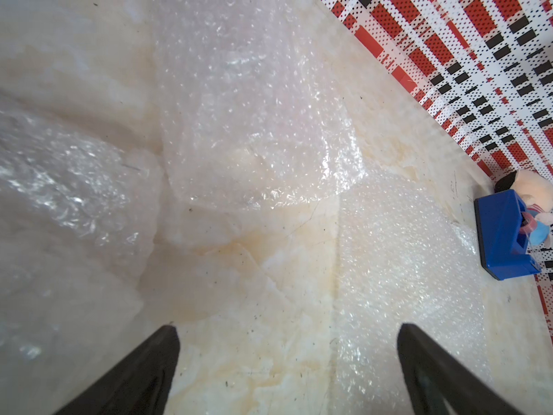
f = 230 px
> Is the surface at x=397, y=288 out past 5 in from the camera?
Yep
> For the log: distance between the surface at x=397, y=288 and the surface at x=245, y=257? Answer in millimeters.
I get 191 mm.
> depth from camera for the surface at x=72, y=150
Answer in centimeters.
Maybe 10.0 cm.
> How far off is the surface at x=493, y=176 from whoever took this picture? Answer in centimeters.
62.4 cm from the camera.
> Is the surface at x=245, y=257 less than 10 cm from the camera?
Nope
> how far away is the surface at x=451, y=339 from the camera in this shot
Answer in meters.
The camera is 0.293 m from the surface at x=451, y=339.
